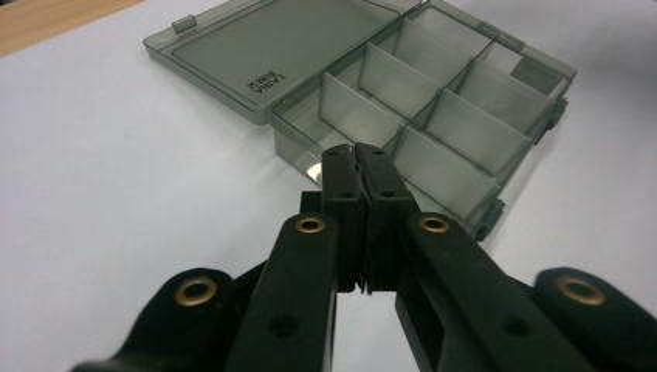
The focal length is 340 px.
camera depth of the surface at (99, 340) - 16.0 cm
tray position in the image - (434, 117)
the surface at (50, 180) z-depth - 20.2 cm
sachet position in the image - not in the image
